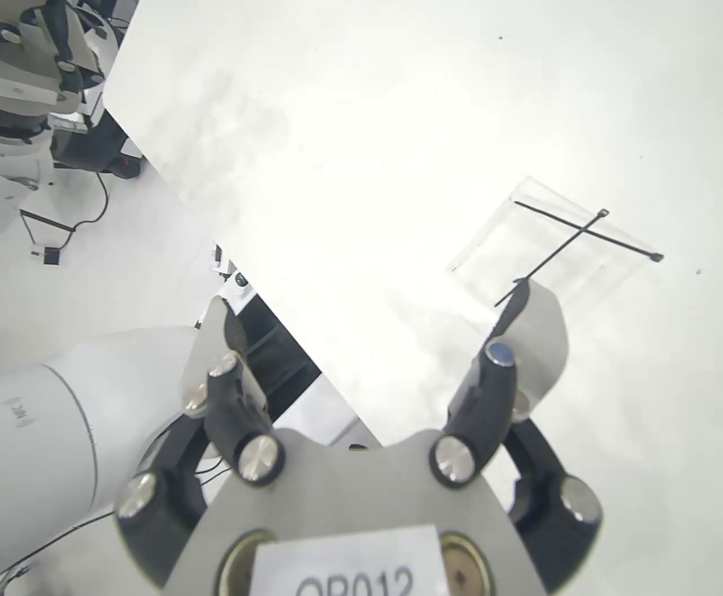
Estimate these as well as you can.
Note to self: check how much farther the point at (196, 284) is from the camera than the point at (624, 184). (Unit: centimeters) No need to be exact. The point at (196, 284) sits 100 cm further back.
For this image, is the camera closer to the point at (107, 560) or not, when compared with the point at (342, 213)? nope
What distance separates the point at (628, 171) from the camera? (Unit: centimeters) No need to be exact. It's roughly 20 cm from the lens.
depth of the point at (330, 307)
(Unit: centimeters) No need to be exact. I'd estimate 30 cm.
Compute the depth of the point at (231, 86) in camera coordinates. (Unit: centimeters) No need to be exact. Maybe 35 cm.
